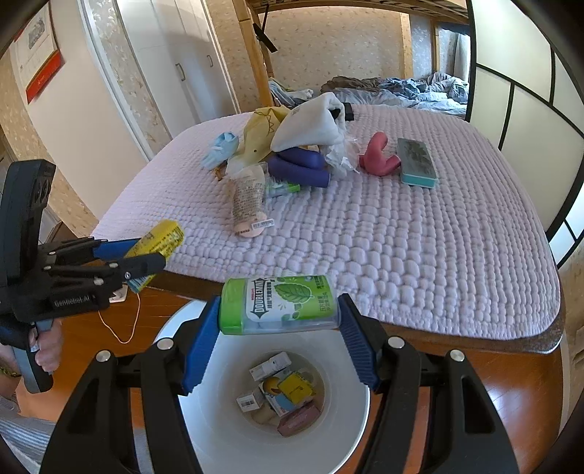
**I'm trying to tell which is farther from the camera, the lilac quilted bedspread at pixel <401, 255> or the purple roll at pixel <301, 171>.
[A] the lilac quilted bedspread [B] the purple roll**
B

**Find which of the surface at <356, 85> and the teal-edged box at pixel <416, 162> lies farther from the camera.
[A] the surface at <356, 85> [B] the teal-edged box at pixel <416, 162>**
A

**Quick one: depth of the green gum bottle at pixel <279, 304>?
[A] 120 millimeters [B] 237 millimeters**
A

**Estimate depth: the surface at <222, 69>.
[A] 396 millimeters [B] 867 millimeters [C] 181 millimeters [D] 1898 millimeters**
D

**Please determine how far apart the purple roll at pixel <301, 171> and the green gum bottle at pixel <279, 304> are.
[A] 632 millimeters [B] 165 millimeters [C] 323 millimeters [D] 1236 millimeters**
B

